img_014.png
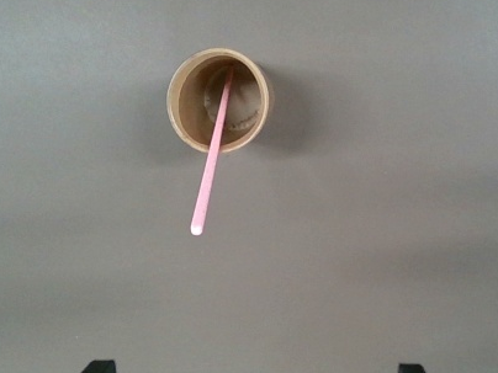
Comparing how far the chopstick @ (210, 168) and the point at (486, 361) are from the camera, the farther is the point at (486, 361).
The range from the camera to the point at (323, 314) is 0.545 metres.
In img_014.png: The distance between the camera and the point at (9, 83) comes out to 0.523 metres.
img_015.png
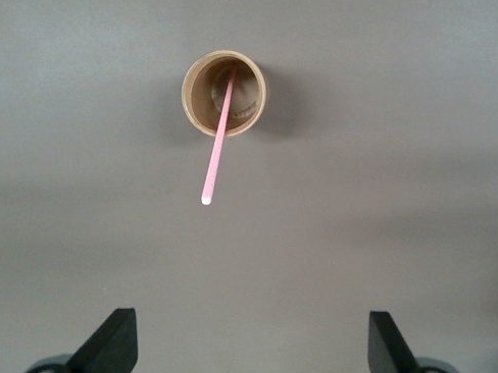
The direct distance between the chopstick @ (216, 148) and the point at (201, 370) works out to 0.404 metres.
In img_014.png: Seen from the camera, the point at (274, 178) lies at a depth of 0.517 metres.
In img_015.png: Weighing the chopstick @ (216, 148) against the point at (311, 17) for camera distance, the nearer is the chopstick @ (216, 148).
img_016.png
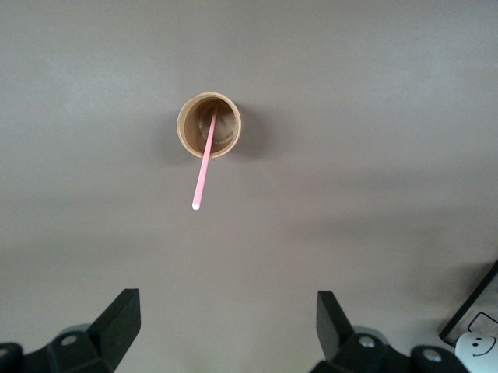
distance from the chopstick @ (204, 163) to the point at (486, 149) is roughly 0.478 metres
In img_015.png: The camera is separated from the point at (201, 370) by 0.613 metres.
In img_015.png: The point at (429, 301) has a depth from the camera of 0.552 metres.
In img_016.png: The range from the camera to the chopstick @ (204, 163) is 0.363 metres.
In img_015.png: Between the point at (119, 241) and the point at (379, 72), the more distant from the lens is the point at (119, 241).
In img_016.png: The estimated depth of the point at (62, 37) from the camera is 0.468 metres.
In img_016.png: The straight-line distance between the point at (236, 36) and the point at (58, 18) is 0.277 metres.
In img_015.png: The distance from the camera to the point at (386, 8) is 0.455 metres.
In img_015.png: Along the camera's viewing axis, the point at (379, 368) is 0.130 metres out.
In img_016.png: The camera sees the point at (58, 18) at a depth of 0.462 metres.
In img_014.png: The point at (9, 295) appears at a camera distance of 0.576 metres.
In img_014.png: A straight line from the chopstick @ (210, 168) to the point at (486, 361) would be 0.424 metres long.
